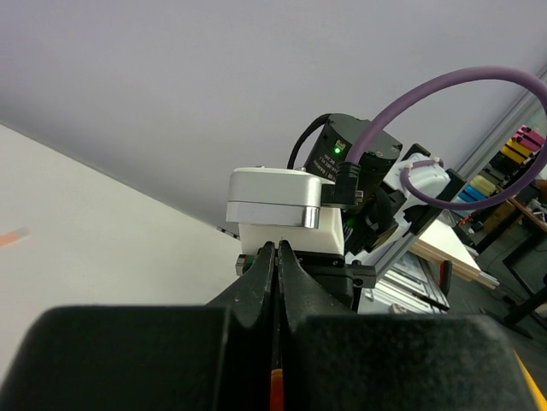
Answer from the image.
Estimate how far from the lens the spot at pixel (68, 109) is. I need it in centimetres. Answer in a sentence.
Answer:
The camera is separated from the spot at pixel (68, 109) by 68.8 centimetres.
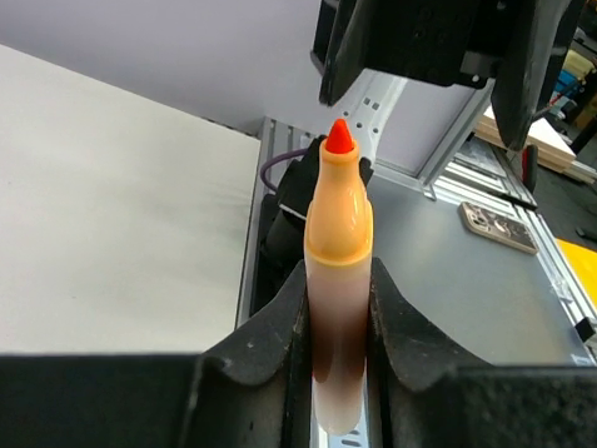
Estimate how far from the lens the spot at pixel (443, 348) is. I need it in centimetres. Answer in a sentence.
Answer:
The camera is separated from the spot at pixel (443, 348) by 8.4 centimetres.
